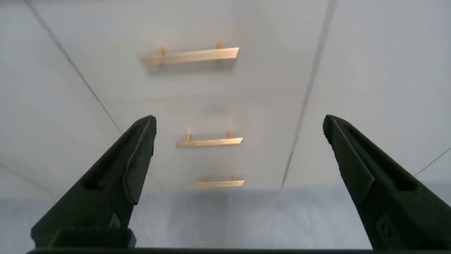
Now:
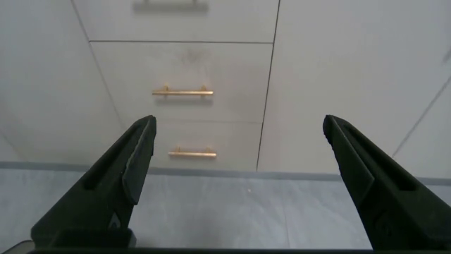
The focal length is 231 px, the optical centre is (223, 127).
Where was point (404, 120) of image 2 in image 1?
[441, 155]
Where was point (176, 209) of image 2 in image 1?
[210, 244]
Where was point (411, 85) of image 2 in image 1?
out of view
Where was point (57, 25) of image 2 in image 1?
[83, 114]
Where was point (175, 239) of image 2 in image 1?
out of view
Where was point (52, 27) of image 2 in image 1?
[79, 116]
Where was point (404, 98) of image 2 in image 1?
[444, 139]
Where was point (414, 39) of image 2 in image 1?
out of view
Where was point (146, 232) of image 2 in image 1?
out of view
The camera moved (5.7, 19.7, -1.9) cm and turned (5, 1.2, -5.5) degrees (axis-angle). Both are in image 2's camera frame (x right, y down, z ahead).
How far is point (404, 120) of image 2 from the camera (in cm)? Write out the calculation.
In image 1: (441, 155)
Lens distortion: small
With the camera's turn undone = (441, 155) rotated by (-5, -1.2, 5.5) degrees = (431, 196)
Disparity in y = 196 - 120 = 76 px
Pixels from centre = 196 - 127 = 69 px
Depth = (focal length * move down - pixels from centre * move ahead) / disparity = (231 * 19.7 - 69 * (-1.9)) / 76 = (4550.7 - (-131.1)) / 76 = 4681.8 / 76 = 61.6 cm
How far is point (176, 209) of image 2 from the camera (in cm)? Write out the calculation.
In image 1: (210, 244)
Lens distortion: small
With the camera's turn undone = (210, 244) rotated by (-5, -1.2, 5.5) degrees = (192, 269)
Disparity in y = 269 - 209 = 60 px
Pixels from centre = 269 - 127 = 142 px
Depth = (focal length * move down - pixels from centre * move ahead) / disparity = (231 * 19.7 - 142 * (-1.9)) / 60 = (4550.7 - (-269.8)) / 60 = 4820.5 / 60 = 80.3 cm
